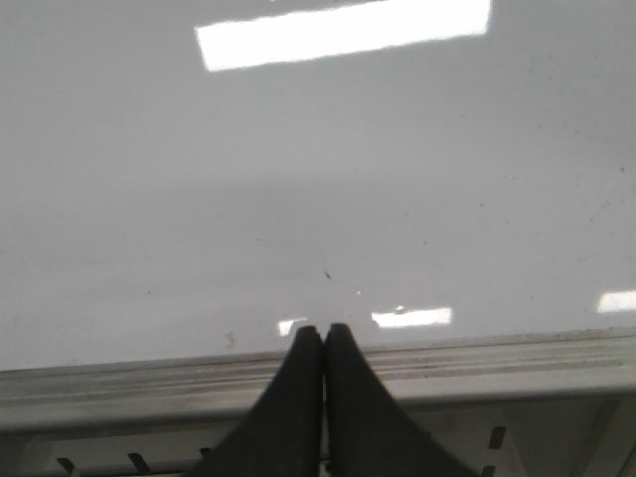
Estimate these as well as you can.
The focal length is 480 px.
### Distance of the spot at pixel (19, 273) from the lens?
6.7 in

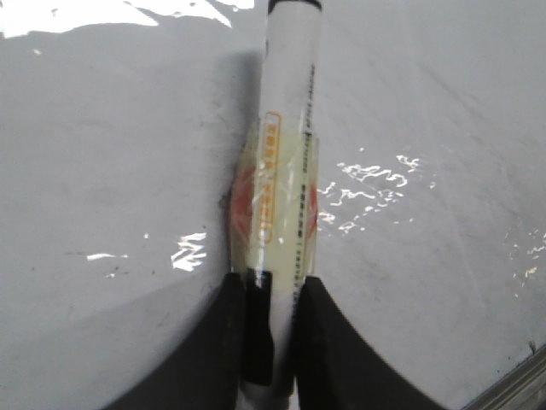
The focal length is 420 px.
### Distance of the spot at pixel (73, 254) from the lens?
4.3 in

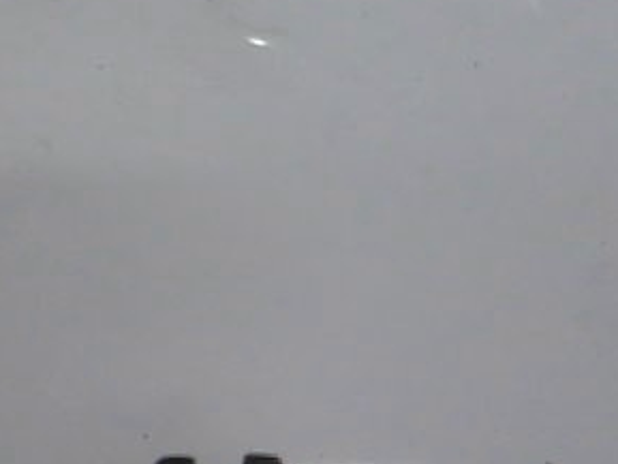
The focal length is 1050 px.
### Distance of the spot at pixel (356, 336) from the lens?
6.9 in

